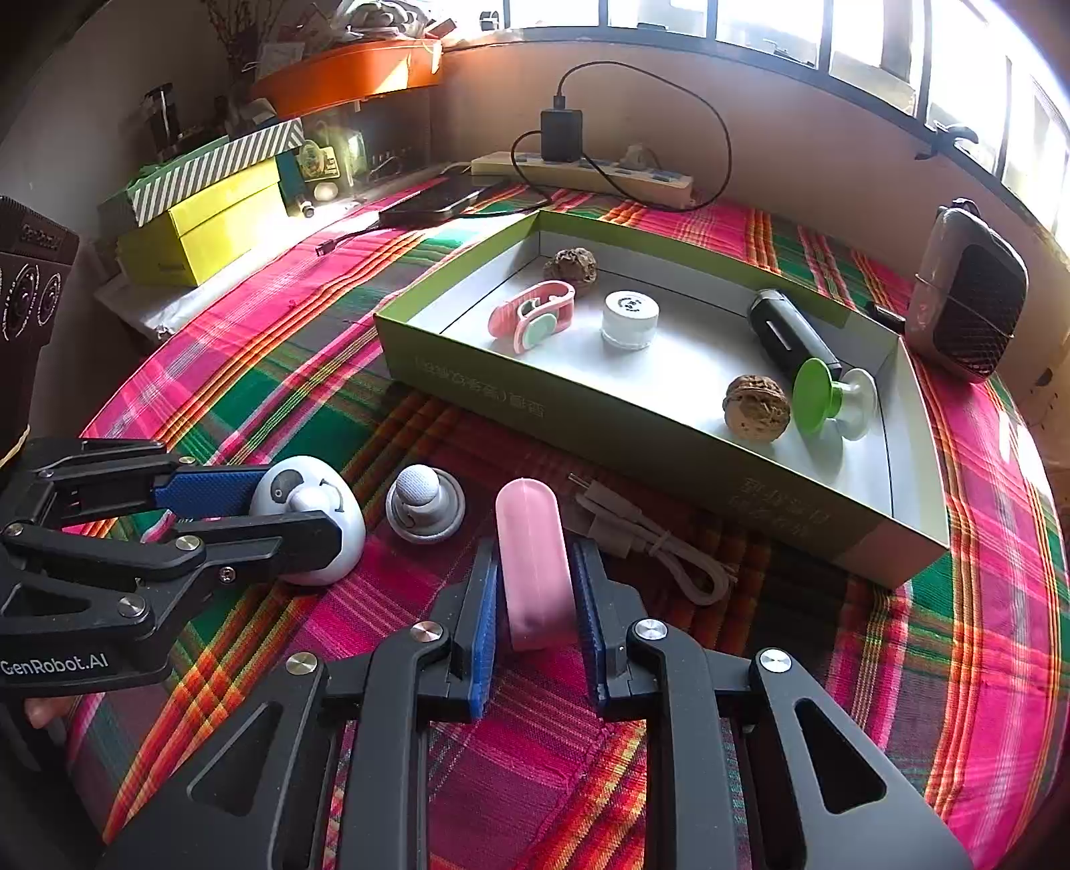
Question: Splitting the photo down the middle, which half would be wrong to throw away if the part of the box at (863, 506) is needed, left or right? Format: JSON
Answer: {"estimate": "right"}

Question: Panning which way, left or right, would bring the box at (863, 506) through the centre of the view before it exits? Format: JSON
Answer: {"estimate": "right"}

